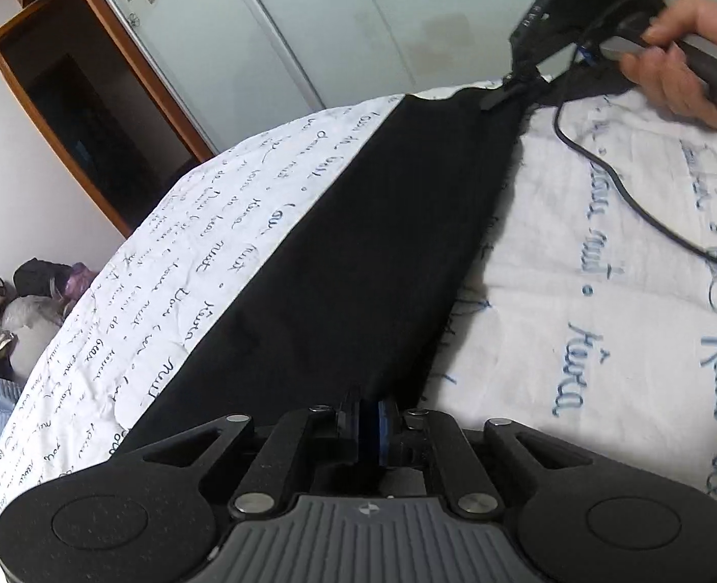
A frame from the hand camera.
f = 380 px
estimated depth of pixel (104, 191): 218.8 centimeters
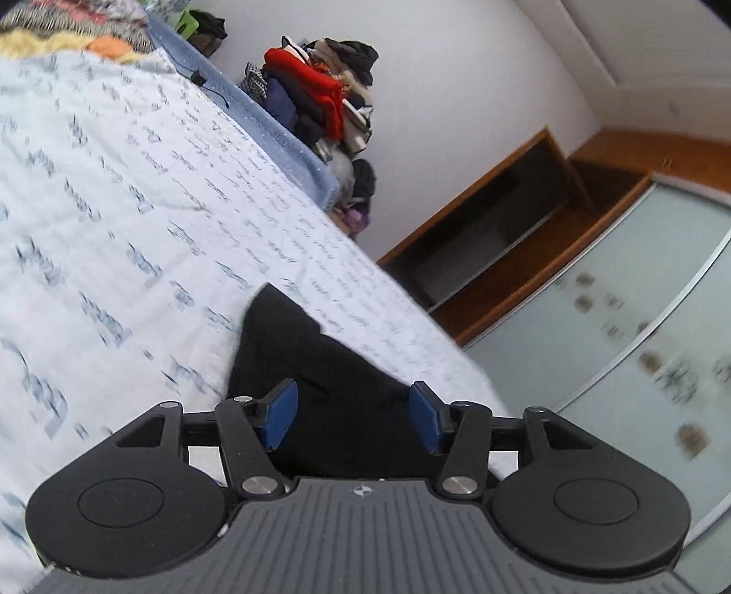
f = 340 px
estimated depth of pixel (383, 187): 269.0 centimeters
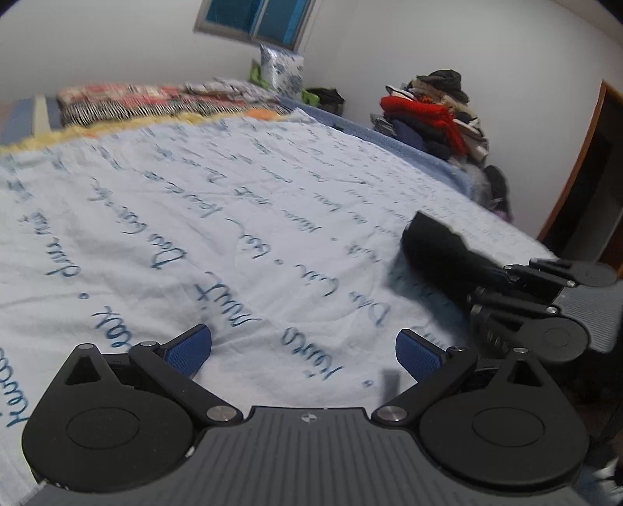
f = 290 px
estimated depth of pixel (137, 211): 21.9 centimeters
